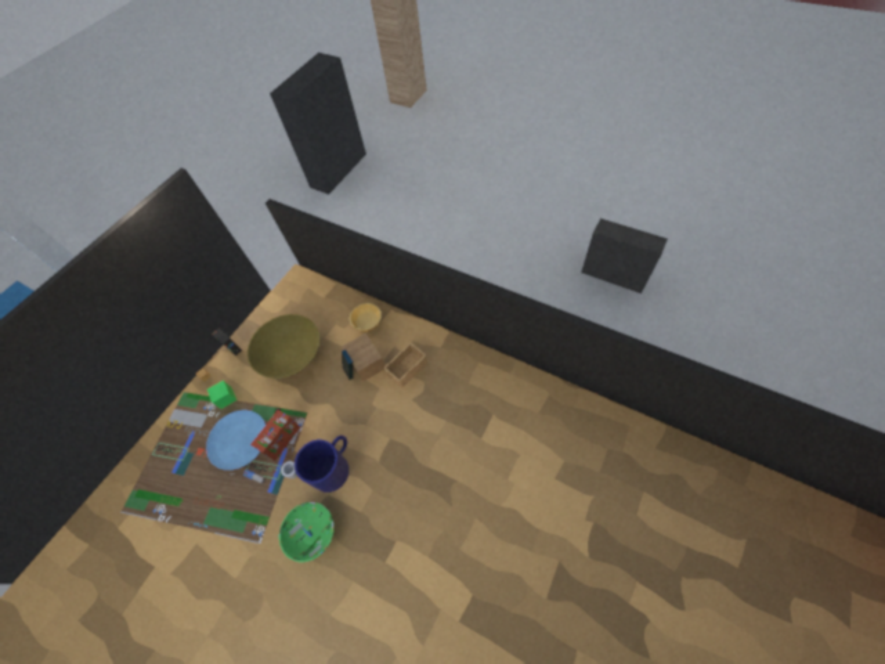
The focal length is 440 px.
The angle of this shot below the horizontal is 59°.
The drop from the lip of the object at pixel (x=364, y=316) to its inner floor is 2.3 cm.
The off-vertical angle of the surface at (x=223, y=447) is 89°.
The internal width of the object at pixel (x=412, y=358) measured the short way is 4.8 cm.
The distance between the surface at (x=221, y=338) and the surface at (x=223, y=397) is 15.7 cm.
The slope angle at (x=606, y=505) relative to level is 0°.
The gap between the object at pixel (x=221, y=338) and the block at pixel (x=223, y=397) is 9.1 cm.
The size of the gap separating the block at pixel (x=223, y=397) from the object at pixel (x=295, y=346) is 7.2 cm.
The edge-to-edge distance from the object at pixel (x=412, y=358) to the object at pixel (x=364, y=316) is 11.2 cm.
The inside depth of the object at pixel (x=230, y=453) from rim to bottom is 1.0 cm.
